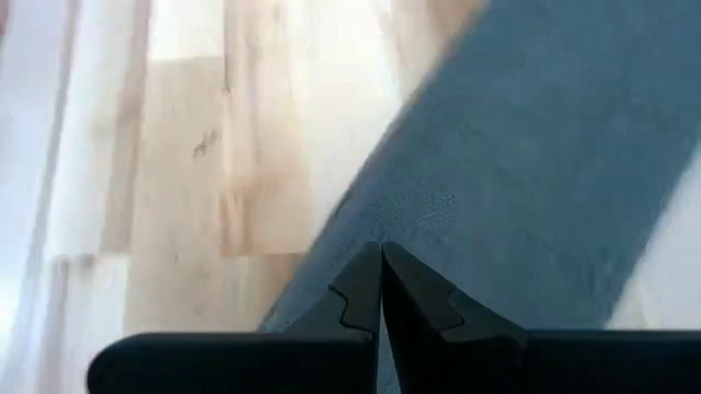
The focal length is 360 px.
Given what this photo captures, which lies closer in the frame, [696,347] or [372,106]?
[696,347]

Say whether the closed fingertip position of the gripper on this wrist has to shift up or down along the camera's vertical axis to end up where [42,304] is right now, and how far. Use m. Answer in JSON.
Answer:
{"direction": "down", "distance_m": 0.031}

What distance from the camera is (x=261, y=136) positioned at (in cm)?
17.4

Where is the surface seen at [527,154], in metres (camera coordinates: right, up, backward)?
(0.075, 0.018, -0.148)

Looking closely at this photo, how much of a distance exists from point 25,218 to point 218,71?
0.394 feet

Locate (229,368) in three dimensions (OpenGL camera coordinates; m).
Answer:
(-0.012, -0.017, -0.035)

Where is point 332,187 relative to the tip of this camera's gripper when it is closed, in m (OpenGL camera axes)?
(-0.018, 0.023, -0.056)

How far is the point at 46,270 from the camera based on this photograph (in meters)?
0.167

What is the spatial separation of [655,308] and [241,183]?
18.2 cm

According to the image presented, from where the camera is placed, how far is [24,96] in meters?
0.192

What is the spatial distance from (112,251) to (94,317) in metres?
0.030

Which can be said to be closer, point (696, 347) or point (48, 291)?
point (696, 347)

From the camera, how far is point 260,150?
172 millimetres

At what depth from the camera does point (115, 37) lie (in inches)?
7.71

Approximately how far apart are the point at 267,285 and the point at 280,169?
54 mm

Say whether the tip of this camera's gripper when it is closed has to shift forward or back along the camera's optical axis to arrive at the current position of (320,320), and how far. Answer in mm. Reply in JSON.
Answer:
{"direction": "back", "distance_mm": 49}

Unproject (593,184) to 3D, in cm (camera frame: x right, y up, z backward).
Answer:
(10.0, 0.6, -14.4)

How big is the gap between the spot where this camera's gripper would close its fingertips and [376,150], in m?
0.069

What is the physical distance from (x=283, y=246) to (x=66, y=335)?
10.6 centimetres

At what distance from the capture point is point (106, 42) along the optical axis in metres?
0.196

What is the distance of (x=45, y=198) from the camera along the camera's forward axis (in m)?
0.176

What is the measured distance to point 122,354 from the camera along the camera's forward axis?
0.113 ft

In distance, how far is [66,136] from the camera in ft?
0.603

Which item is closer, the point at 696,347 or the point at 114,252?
the point at 696,347

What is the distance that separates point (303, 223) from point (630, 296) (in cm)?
13.6
